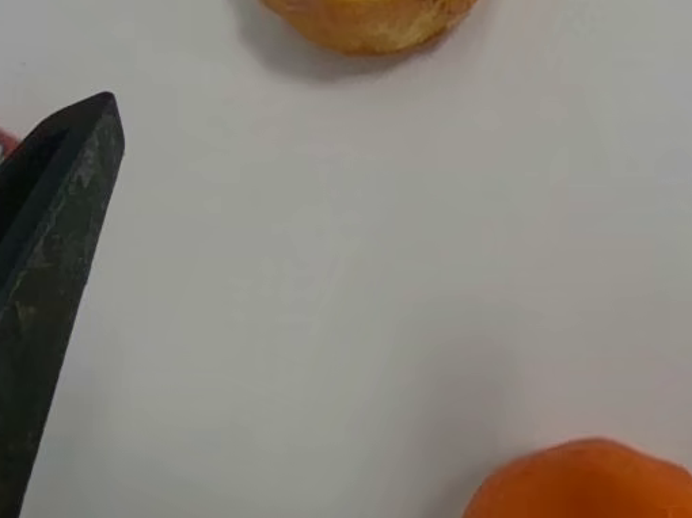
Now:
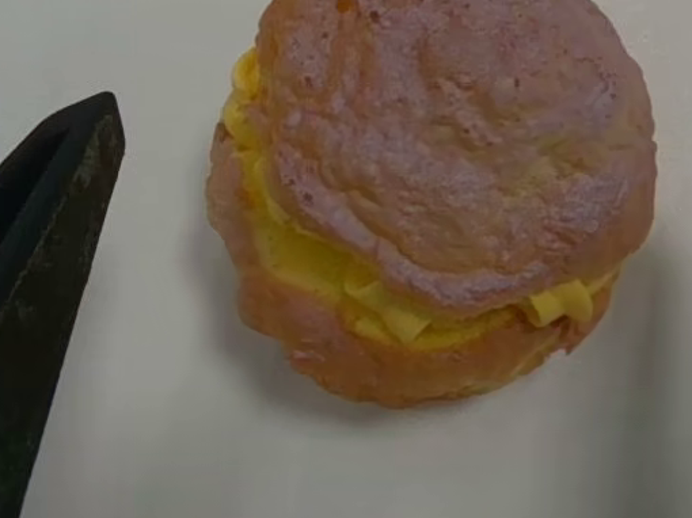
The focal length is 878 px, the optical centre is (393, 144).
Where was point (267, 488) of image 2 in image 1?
[267, 116]
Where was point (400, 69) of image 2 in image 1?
out of view
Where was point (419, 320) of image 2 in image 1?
out of view
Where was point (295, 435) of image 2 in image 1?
[285, 87]
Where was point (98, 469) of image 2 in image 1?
[164, 105]
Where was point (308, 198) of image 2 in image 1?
out of view
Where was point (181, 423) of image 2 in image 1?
[216, 79]
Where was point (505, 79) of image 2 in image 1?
out of view
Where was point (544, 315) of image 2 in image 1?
out of view
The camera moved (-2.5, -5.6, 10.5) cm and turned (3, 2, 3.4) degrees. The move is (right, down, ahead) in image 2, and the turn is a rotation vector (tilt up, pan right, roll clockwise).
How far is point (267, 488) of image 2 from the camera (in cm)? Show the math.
Same point in image 1: (267, 116)
Lens distortion: small
Corrected for the turn = (267, 116) rotated by (-3, -2, -3.4) degrees = (235, 170)
Parallax in y = 170 - 488 = -318 px
Pixels from centre = 170 - 144 = 26 px
Depth = (focal length · move down - pixels from centre · move ahead) / parallax = (878 · (-5.6) - 26 · 10.5) / (-318) = (-4916.8 - 273) / (-318) = -5189.8 / (-318) = 16.3 cm
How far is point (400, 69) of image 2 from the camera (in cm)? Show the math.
Same point in image 1: out of view, so can't triangulate
Depth ≈ 12.3 cm
